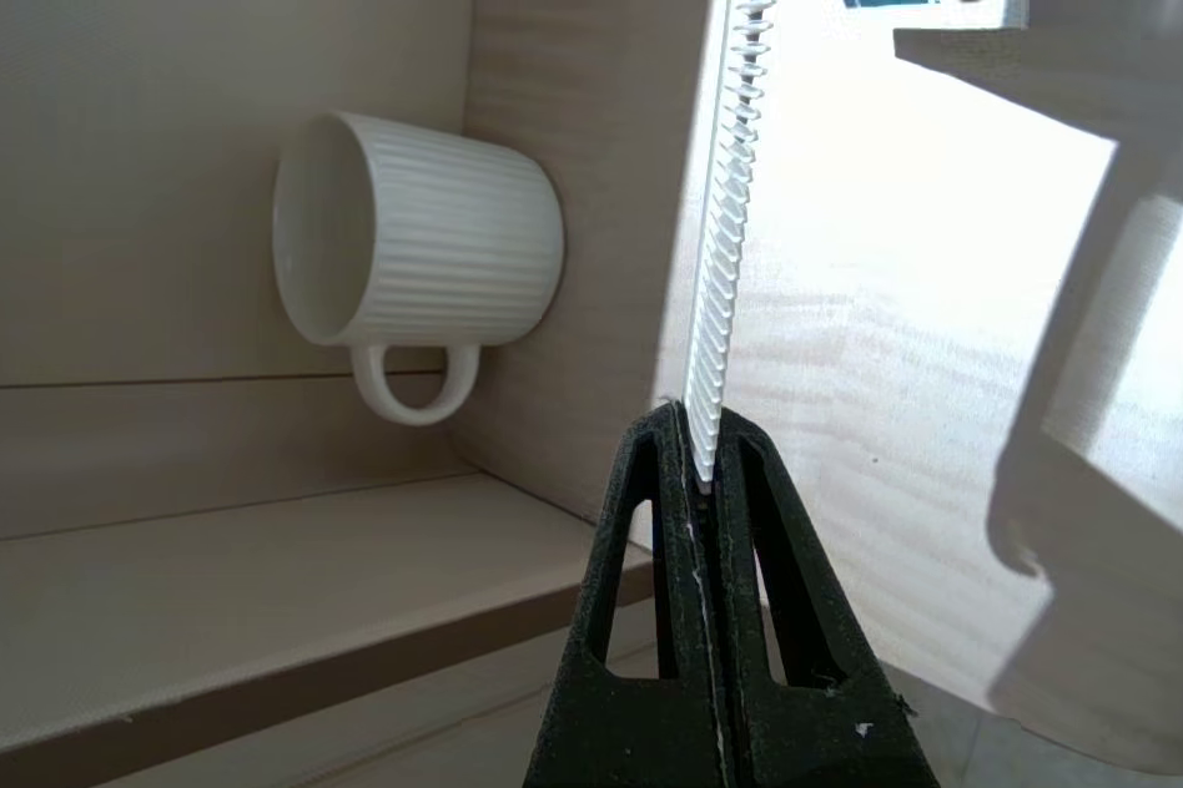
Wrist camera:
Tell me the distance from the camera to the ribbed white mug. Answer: Somewhere near 0.31 m.
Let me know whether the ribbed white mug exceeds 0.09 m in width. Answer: yes
